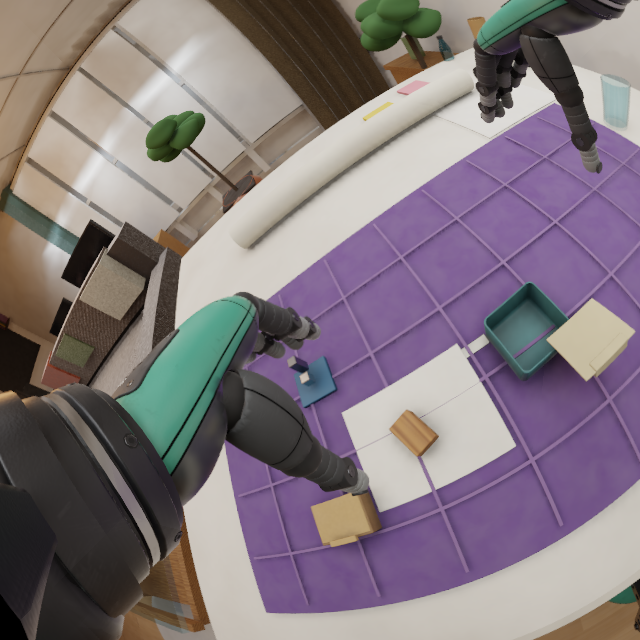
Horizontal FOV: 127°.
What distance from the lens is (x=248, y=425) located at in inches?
3.62

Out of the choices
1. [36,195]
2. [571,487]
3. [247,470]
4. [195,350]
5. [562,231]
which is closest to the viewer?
[195,350]

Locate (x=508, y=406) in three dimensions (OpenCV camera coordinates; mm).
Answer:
(261, 120, 327)

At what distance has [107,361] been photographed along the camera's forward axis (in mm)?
2089

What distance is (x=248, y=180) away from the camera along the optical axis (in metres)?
2.249

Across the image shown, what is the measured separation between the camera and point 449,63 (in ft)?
2.660

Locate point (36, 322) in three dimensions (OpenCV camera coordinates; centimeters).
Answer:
(-476.6, 4.2, 316.2)

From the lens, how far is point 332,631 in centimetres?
28.8

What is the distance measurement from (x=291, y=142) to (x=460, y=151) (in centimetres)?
282.2

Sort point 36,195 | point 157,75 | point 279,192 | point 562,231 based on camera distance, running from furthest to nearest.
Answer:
1. point 36,195
2. point 157,75
3. point 279,192
4. point 562,231

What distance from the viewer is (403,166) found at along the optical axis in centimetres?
67.0

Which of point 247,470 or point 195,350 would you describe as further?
point 247,470

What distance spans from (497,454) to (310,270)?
0.540 meters

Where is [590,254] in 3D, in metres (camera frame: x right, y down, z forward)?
(0.441, -0.107, 0.313)

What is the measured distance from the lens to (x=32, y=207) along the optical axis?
1925mm

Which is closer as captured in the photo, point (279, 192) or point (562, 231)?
point (562, 231)

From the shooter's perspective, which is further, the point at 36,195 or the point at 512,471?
the point at 36,195

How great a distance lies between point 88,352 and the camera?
1877 mm

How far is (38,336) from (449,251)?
19.596 feet

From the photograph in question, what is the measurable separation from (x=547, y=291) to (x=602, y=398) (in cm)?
18.6

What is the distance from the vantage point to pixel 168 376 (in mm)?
78

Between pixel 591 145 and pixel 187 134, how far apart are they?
231.0cm

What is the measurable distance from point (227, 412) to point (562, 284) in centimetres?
48.7
